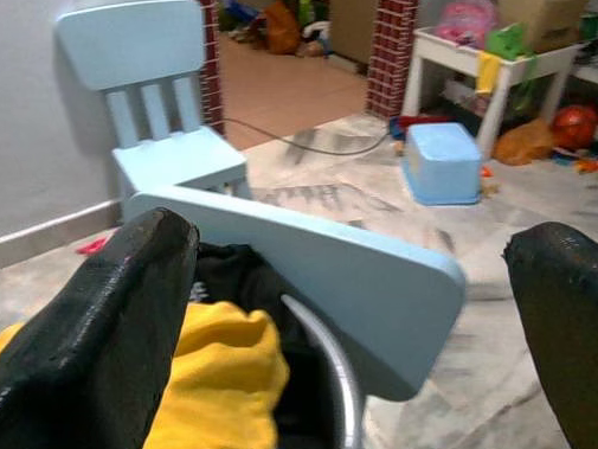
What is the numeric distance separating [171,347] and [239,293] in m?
0.390

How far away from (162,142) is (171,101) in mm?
126

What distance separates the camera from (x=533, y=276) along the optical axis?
0.090 meters

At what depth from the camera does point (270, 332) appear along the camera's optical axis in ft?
1.278

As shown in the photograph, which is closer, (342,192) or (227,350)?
(227,350)

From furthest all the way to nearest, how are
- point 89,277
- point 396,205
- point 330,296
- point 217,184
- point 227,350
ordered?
point 396,205 → point 217,184 → point 330,296 → point 227,350 → point 89,277

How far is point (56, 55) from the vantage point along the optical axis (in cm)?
119.4

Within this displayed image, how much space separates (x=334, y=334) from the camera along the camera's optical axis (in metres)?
0.512

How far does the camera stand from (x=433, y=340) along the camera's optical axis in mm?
465

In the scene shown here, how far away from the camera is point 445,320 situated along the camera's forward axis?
45.0cm

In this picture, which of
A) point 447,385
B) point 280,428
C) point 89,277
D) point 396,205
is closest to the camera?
point 89,277

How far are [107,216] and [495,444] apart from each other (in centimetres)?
117.5

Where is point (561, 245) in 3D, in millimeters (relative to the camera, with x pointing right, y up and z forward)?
(46, -4, 84)

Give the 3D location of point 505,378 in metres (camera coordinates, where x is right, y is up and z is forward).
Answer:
(0.464, -0.347, 1.074)

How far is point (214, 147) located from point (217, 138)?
2.19 inches

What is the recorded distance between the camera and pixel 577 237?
3.42 inches

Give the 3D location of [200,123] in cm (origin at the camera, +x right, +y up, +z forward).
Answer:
(-29.1, 29.7, 144.2)

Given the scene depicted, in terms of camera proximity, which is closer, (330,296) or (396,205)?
(330,296)

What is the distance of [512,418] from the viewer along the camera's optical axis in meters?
0.998

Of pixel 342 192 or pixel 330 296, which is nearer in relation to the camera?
pixel 330 296

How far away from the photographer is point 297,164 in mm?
1778

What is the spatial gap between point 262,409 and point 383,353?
185 millimetres

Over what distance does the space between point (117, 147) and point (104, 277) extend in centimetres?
142.2
